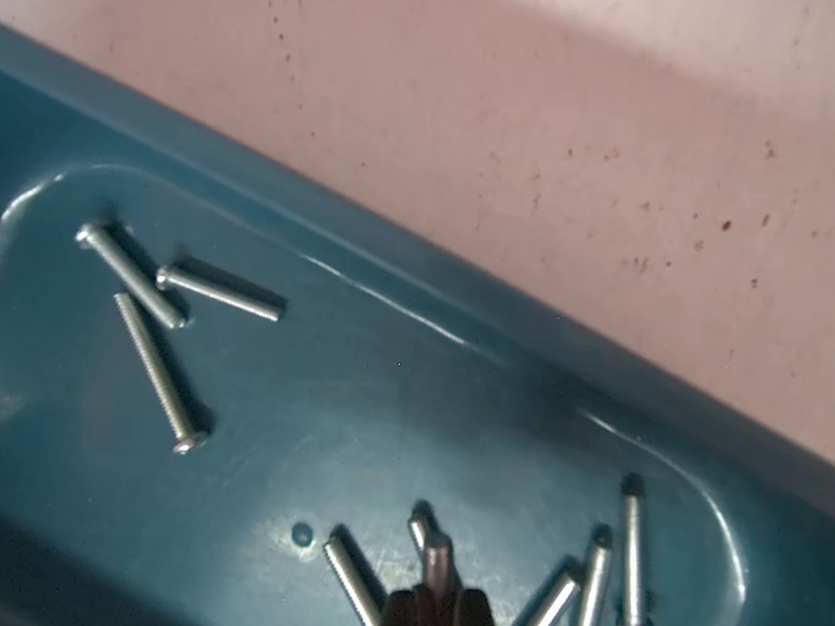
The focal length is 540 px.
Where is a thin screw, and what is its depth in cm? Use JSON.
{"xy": [188, 438], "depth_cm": 14.3}
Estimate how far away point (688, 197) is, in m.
0.128
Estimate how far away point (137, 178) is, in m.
0.139
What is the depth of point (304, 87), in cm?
13.6
